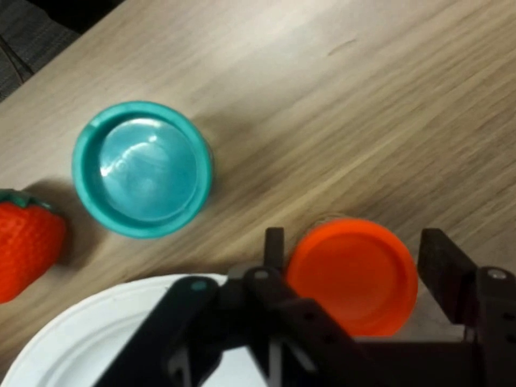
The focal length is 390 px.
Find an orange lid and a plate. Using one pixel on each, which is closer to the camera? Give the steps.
Orange lid: pixel (351, 267), depth ≈ 15.2 cm
Plate: pixel (64, 359), depth ≈ 19.7 cm
Depths: 15.2 < 19.7
Answer: orange lid
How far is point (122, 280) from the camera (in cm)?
20.8
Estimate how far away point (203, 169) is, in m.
0.143
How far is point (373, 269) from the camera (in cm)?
15.3
